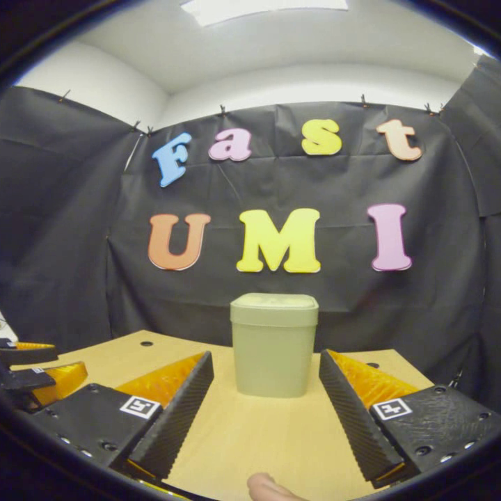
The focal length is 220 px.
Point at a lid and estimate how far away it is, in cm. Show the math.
Location: (272, 310)
Edges: (230, 309), (317, 309)
Apparent size = 317 − 230 = 87 px
True size ≈ 19.0 cm
Depth = focal length × true size / apparent size = 220 × 19.0 / 87 = 48.0 cm
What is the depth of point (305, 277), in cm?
86.4
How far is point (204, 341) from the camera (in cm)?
87.7
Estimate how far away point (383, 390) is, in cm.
8.3
